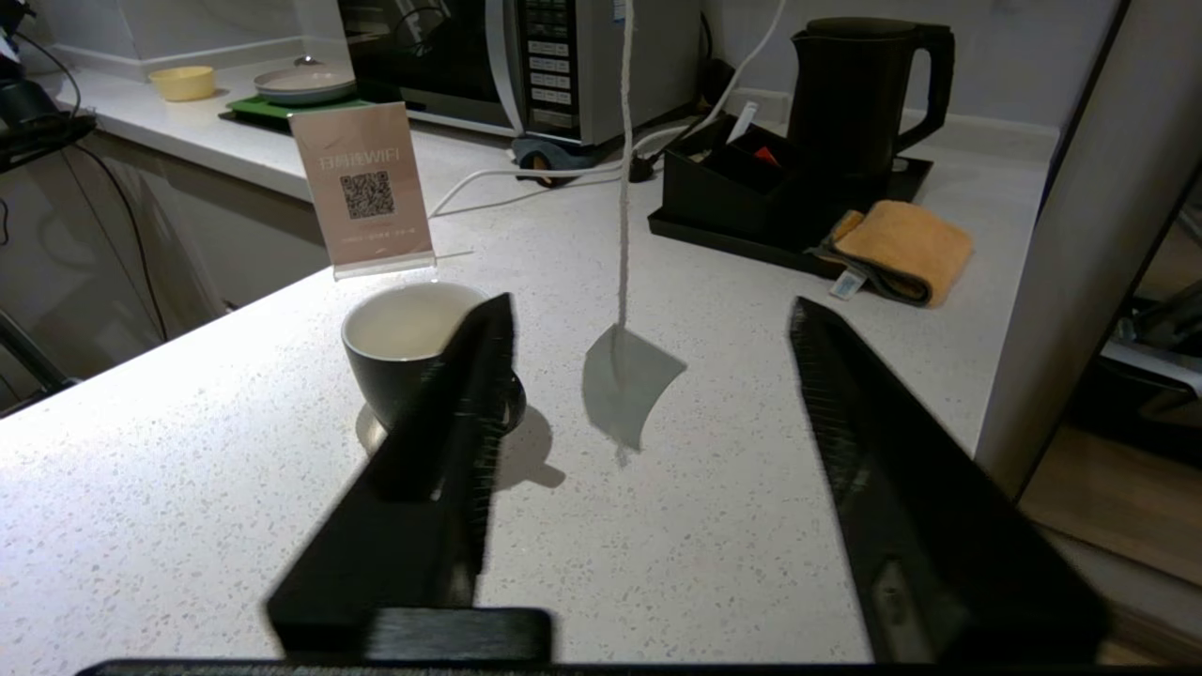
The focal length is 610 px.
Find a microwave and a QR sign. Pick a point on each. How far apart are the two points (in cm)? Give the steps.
Microwave: pixel (499, 67), depth: about 80.4 cm
QR sign: pixel (364, 186), depth: about 57.5 cm
Difference across the image: about 23.7 cm
Depth difference = 80.4 - 57.5 = 22.9 cm
Total distance = sqrt(difference across the image^2 + depth difference^2) = sqrt(23.7^2 + 22.9^2) = 33.0 cm
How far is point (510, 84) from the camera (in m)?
0.81
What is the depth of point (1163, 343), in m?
1.50
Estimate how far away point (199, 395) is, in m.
0.46
